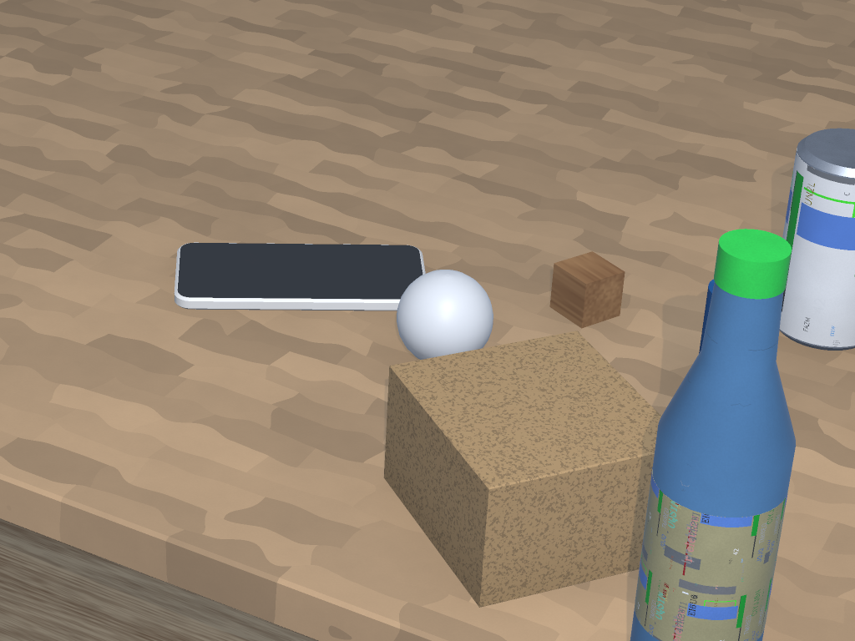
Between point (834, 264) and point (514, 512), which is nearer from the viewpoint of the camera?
point (514, 512)

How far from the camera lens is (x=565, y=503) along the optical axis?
96.7 centimetres

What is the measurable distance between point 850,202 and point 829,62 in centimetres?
49.2

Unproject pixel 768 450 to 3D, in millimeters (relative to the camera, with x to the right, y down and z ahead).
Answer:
(145, 55, 846)

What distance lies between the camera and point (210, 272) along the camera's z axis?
1.24 metres

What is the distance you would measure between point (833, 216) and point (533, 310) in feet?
0.64

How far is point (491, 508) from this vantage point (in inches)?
37.34

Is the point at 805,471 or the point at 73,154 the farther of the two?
the point at 73,154

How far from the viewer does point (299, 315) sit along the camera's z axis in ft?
4.00

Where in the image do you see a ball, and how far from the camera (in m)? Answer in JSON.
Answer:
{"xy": [444, 315], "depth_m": 1.139}

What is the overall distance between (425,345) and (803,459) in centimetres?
22.3

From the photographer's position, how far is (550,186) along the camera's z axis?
4.577 ft

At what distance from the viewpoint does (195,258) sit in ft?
4.13

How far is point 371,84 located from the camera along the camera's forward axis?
1.54 meters

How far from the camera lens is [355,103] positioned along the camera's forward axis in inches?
59.19

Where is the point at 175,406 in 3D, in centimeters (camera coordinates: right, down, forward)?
(-14.2, 4.8, 112.3)

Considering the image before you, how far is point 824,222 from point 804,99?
0.40 m

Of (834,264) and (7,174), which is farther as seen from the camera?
(7,174)

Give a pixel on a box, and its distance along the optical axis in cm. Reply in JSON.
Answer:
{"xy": [523, 463], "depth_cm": 96.1}
